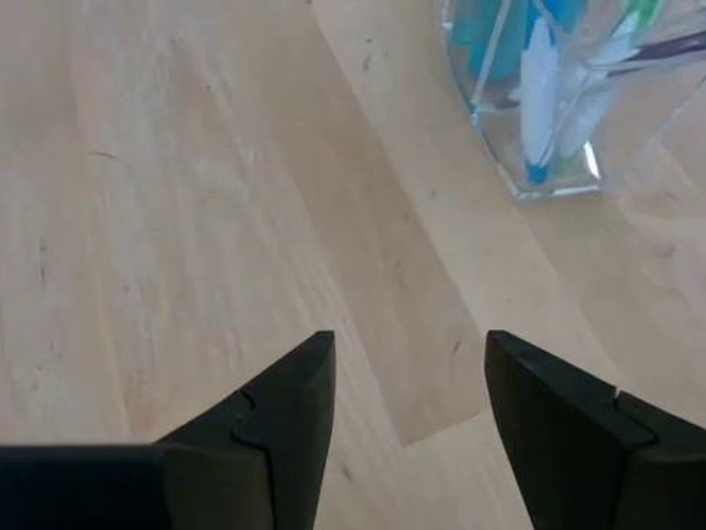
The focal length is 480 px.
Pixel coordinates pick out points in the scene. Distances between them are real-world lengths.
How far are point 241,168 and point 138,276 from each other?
7.1 centimetres

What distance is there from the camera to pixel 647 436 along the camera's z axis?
0.192 ft

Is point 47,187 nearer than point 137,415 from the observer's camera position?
No

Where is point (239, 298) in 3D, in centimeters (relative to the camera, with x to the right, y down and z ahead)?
(-4.9, 1.4, 20.4)

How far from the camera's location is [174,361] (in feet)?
0.63

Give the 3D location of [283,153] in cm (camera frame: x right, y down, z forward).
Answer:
(-3.5, -5.6, 24.0)

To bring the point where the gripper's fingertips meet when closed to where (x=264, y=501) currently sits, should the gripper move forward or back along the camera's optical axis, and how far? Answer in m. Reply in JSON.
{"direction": "back", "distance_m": 0.053}

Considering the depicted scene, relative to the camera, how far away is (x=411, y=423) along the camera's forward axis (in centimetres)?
18.1

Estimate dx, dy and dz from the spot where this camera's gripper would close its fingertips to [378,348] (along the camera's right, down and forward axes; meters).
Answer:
(-0.003, 0.015, 0.086)

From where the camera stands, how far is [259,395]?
0.235 ft

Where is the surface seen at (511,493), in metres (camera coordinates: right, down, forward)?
(0.058, 0.083, 0.170)

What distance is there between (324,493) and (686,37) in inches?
8.08

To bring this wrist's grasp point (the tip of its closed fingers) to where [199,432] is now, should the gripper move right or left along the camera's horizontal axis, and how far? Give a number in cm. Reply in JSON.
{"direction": "left", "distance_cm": 3.3}

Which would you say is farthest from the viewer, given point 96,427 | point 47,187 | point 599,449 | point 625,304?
point 47,187

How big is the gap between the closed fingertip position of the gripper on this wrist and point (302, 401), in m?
0.04

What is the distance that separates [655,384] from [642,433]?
0.16 metres

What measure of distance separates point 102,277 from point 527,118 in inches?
7.92

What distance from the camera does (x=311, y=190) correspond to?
9.06 inches

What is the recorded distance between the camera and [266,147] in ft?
0.79

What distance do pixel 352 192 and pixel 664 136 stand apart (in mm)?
172

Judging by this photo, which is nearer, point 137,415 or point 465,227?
point 137,415

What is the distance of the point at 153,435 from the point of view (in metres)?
0.18

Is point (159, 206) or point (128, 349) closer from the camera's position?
point (128, 349)

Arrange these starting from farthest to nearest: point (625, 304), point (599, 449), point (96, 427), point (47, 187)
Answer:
1. point (47, 187)
2. point (625, 304)
3. point (96, 427)
4. point (599, 449)

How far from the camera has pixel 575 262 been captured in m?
0.21

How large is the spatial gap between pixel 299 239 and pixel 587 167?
0.15m

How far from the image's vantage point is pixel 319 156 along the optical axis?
0.24 m
